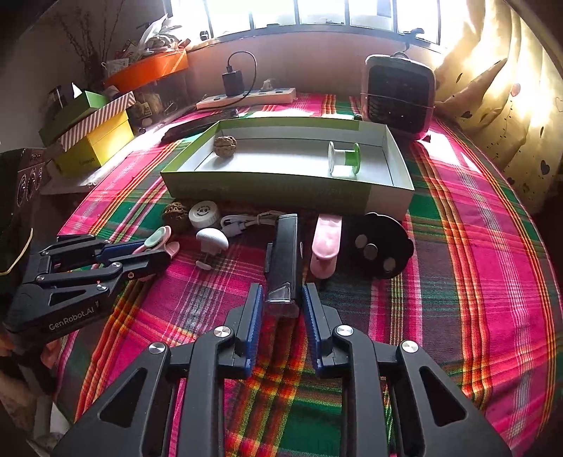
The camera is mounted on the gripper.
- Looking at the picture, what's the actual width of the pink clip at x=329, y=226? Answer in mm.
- 17 mm
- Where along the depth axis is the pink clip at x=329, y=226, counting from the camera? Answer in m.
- 0.147 m
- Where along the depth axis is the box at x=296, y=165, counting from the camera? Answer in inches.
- 9.4 in
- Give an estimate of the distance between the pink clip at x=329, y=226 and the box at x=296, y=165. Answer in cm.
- 11.7 cm
